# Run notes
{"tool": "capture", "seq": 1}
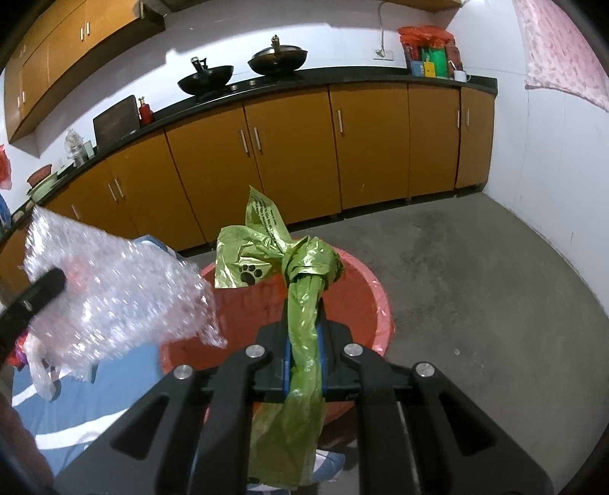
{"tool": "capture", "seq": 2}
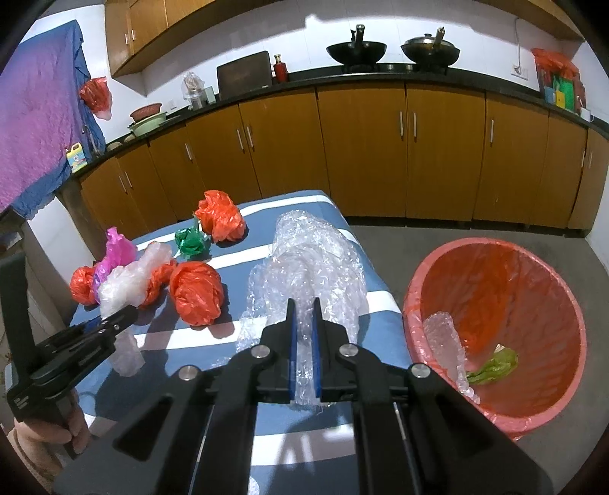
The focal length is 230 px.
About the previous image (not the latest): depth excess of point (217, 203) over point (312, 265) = 96.4 cm
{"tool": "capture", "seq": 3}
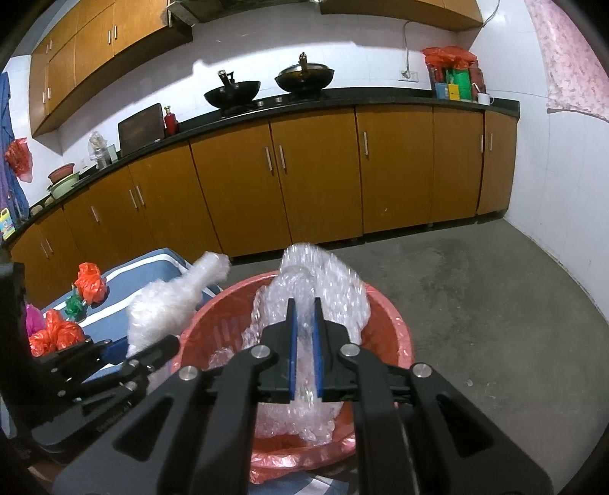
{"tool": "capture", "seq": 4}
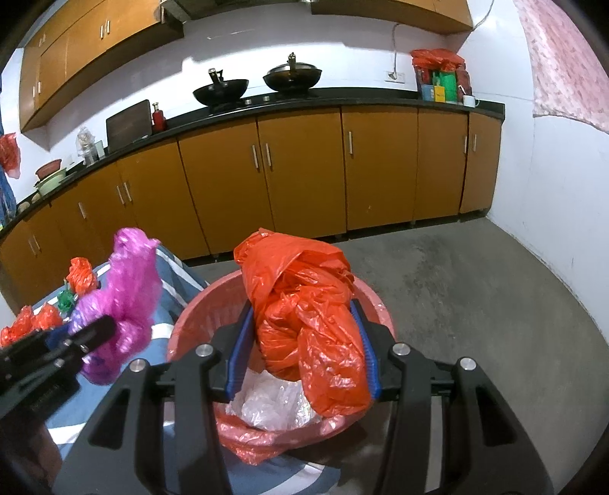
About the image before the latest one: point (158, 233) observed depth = 110.3 cm
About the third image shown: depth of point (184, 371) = 6.2 cm
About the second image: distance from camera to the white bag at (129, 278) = 18.9 cm
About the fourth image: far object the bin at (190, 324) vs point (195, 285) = Point (195, 285)
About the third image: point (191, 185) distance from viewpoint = 99.2 cm
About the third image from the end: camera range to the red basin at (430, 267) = 25.3 cm
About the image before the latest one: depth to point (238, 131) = 88.6 cm
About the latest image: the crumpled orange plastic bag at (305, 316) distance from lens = 9.6 cm
